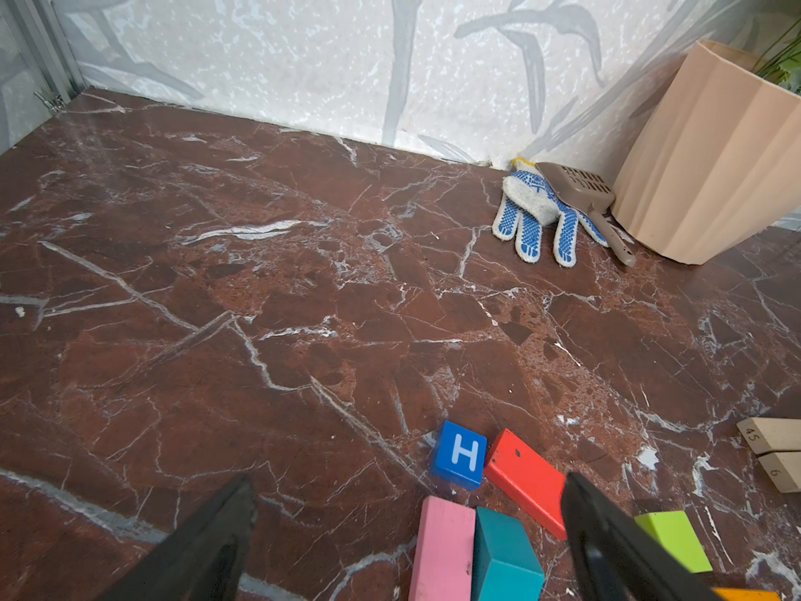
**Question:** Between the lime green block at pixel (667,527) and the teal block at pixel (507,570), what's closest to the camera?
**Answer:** teal block

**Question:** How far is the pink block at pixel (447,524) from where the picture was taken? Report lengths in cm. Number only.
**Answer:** 18.9

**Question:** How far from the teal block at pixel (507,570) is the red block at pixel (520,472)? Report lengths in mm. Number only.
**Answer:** 56

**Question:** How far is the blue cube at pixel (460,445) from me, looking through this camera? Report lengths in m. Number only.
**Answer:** 0.218

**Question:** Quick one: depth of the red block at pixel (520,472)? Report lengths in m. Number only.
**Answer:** 0.216

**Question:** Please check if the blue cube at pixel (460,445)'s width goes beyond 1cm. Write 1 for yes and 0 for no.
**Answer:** 1

